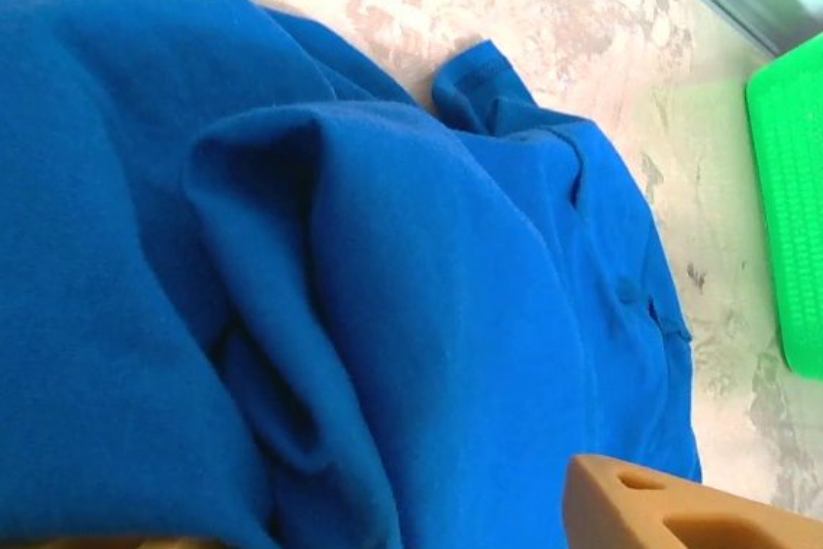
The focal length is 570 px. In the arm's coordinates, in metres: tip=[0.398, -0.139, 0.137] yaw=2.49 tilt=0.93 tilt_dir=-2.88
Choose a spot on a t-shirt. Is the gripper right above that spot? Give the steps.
T-shirt: pixel (376, 296)
Going straight down, the gripper lands at: (402, 483)
Error right in the picture ≈ -0.008 m
Error up in the picture ≈ 0.030 m
Picture right, in the arm's axes = (cos(yaw), sin(yaw)) = (cos(2.49), sin(2.49)) = (-0.795, 0.606)
Picture up, in the arm's axes = (-sin(yaw), cos(yaw)) = (-0.606, -0.795)
Move = error right × picture right + error up × picture up = -0.008 × (-0.795, 0.606) + 0.030 × (-0.606, -0.795) = (-0.012, -0.029) m
New position = tip + move = (0.398, -0.139) + (-0.012, -0.029) = (0.386, -0.168) m
Length of the move = √((-0.012)² + (-0.029)²) = 0.031 m
Lined up (within 0.02 m)? 0.031 ≥ 0.02, so no
